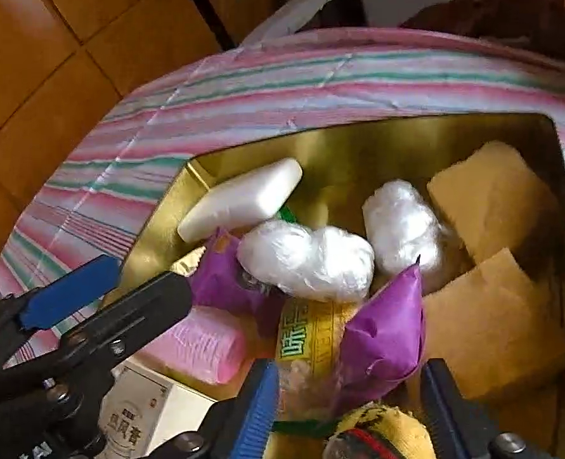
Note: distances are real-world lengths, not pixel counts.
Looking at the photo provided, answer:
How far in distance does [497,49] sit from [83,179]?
63.6 centimetres

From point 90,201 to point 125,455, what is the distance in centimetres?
44.9

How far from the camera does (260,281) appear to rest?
0.220m

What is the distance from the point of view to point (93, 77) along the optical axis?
2.951 ft

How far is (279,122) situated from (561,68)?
28.3 centimetres

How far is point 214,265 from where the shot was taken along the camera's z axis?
0.224 meters

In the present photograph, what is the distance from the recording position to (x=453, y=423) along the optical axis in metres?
0.075

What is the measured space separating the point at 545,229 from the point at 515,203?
0.78 inches

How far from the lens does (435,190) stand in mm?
197

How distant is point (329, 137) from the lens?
262 millimetres

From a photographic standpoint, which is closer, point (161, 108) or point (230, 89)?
point (230, 89)

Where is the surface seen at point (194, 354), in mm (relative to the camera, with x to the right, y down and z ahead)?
(-50, 67, 204)

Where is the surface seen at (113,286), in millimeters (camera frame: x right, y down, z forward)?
(-91, 28, 193)

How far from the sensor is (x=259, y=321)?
21.8 cm

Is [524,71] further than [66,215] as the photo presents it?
No

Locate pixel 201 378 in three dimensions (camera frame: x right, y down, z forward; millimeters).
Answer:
(-47, 81, 202)

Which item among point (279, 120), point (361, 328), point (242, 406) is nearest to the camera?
point (242, 406)

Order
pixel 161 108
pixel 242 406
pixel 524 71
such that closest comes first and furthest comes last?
pixel 242 406 → pixel 524 71 → pixel 161 108

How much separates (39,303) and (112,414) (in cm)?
7.1

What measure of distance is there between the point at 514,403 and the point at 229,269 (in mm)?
166

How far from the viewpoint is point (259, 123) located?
0.418 meters

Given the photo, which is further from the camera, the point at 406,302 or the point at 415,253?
the point at 415,253

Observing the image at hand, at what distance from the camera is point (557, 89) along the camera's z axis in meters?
0.254
